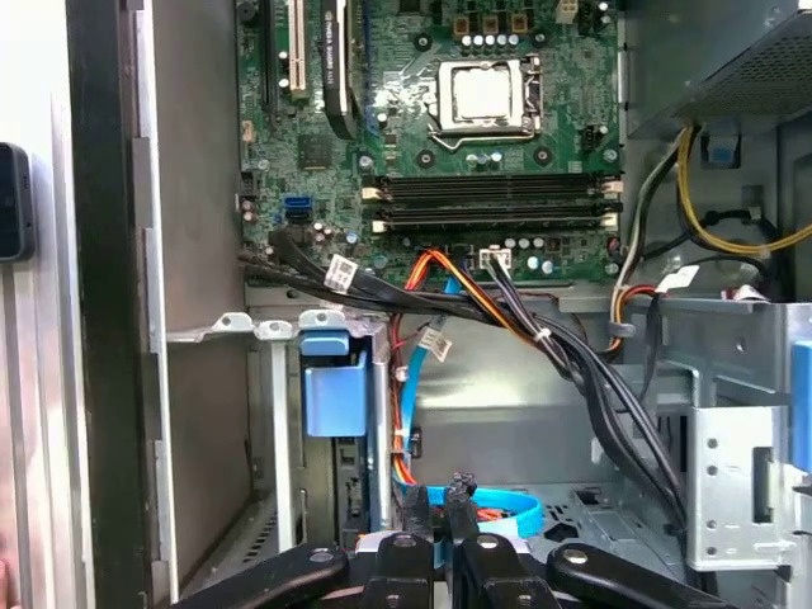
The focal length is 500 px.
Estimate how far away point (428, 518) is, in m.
0.142
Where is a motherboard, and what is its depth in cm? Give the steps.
Location: (410, 126)
Edges: (241, 142), (619, 142)
Size in the image = 619 − 241 = 378 px
True size ≈ 24.3 cm
Distance from the camera = focal length × true size ÷ size in the image = 500 × 24.3 ÷ 378 = 32.1 cm
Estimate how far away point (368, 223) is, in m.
0.323
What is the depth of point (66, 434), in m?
0.352
